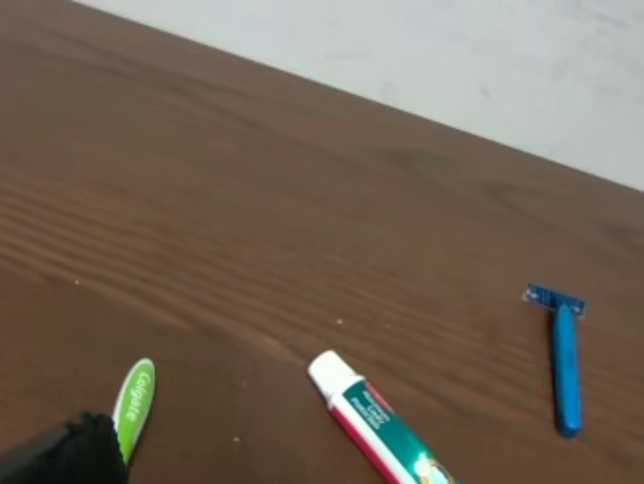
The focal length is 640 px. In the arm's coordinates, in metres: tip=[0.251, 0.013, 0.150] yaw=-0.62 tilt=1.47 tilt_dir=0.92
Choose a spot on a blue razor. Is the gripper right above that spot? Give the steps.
Blue razor: at (566, 304)
Spot straight below the gripper: below the image
Gap right in the image ≈ 0.152 m
Gap up in the image ≈ 0.250 m
Image right, in the arm's axes = (cos(yaw), sin(yaw)) = (cos(-0.62), sin(-0.62)) = (0.814, -0.581)
Image up, in the arm's axes = (-sin(yaw), cos(yaw)) = (0.581, 0.814)
Move = gap right × image right + gap up × image up = 0.152 × (0.814, -0.581) + 0.250 × (0.581, 0.814) = (0.269, 0.115) m
Target = tip + move = (0.251, 0.013) + (0.269, 0.115) = (0.520, 0.128) m
Length of the move = √(0.269² + 0.115²) = 0.293 m
Lined up (within 0.02 m)? 0.293 ≥ 0.02, so no
